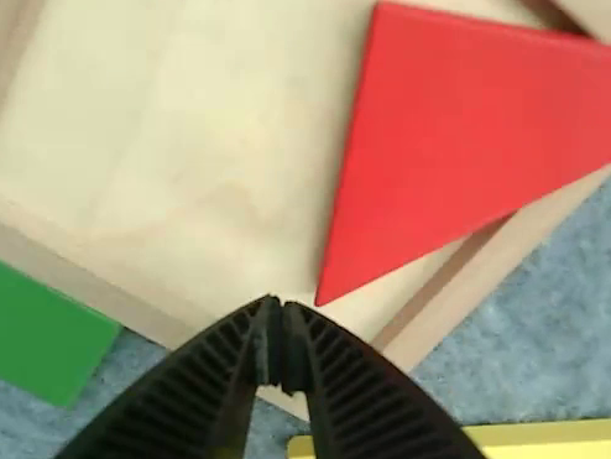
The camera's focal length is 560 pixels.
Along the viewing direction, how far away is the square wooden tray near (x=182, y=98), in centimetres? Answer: It's 11.5 cm away.
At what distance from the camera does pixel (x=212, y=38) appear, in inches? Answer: Its depth is about 4.3 in.
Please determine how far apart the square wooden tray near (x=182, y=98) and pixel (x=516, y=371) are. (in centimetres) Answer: About 11.0 cm apart.
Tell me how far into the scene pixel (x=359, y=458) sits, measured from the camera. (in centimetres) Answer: The depth is 8.1 cm.
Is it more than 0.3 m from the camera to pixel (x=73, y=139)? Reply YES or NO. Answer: NO
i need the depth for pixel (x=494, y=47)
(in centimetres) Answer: Roughly 9.8 cm.
